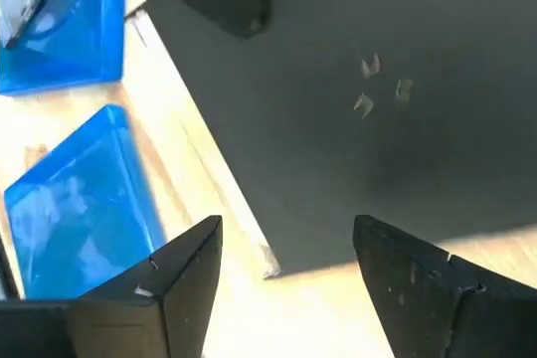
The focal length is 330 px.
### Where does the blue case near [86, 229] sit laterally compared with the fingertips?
131 millimeters left or so.

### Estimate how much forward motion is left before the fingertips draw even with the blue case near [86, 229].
About 94 millimeters.

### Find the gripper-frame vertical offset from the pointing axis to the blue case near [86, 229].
It's 51 millimeters down in the gripper's frame.

